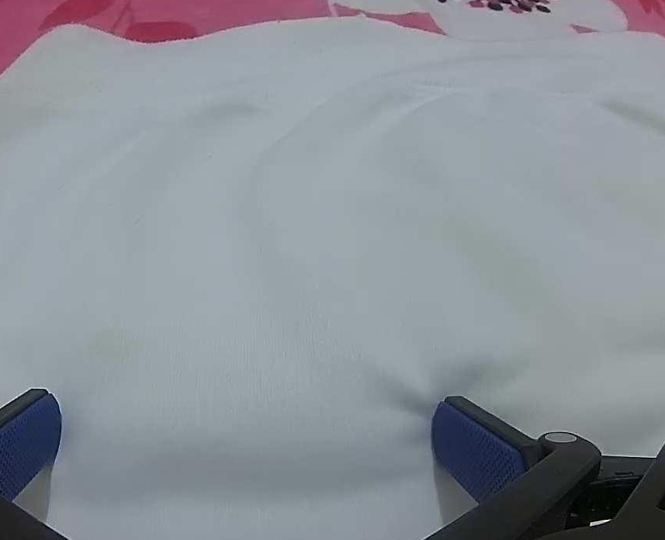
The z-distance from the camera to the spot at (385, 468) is 14.1 centimeters.
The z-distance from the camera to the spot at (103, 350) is 15.4 centimeters.
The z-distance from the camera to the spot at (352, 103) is 23.6 centimeters.
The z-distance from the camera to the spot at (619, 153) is 22.8 centimeters.
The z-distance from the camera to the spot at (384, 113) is 23.3 centimeters.
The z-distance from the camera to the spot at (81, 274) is 17.3 centimeters.
